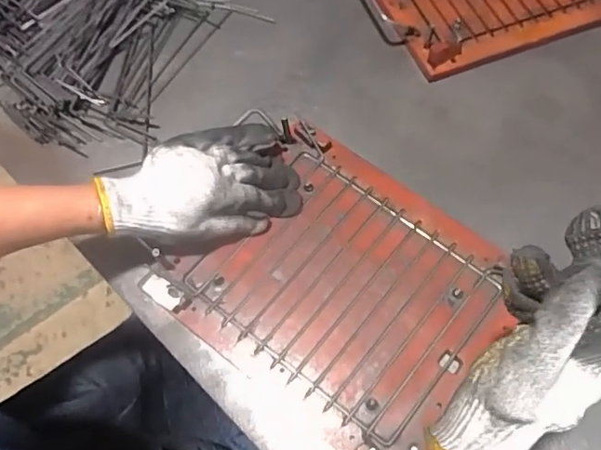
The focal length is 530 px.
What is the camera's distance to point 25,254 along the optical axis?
1342 millimetres

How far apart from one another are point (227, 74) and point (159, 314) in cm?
28.9

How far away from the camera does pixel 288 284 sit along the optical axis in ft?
1.65

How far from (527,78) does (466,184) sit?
0.547 feet

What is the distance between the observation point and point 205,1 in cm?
68.1

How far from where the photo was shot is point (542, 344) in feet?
0.89

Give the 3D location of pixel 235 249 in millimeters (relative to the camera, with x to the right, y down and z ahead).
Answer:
(-62, 26, 522)

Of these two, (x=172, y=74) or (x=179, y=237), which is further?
(x=172, y=74)

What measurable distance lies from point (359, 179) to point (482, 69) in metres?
0.21

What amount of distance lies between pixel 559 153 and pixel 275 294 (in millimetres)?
340

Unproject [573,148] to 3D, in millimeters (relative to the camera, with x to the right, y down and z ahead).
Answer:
(296, -81, 574)

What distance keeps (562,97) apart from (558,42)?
7.9cm

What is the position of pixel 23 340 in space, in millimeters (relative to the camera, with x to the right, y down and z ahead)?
(-615, 263, 1203)

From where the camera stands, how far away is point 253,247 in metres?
0.52

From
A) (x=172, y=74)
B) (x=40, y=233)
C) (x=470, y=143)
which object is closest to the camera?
(x=40, y=233)

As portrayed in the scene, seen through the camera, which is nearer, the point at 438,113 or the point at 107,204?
the point at 107,204

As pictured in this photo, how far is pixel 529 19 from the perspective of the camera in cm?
64.6

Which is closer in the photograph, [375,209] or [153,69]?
[375,209]

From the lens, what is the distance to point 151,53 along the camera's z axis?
65.5 centimetres

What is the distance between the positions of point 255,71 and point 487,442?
48.9 cm

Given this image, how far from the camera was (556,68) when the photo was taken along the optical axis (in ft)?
2.05

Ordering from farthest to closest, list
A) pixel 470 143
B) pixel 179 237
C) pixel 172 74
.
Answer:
1. pixel 172 74
2. pixel 470 143
3. pixel 179 237

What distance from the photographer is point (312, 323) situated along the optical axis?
486 millimetres
